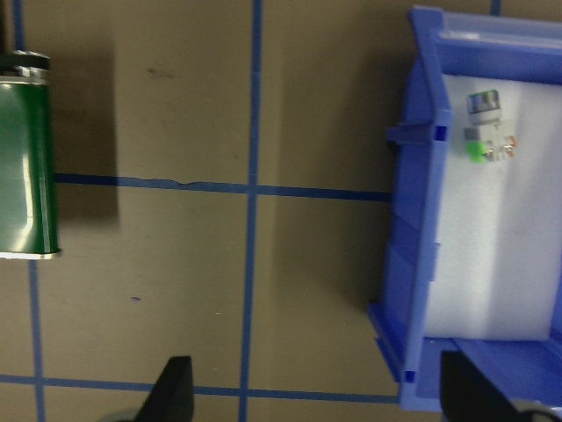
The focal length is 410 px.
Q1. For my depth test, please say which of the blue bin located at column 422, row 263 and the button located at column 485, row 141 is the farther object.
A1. the button

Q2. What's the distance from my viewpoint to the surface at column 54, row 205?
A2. I'd estimate 377mm.

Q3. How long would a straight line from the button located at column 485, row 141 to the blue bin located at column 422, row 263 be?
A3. Best guess: 165mm.

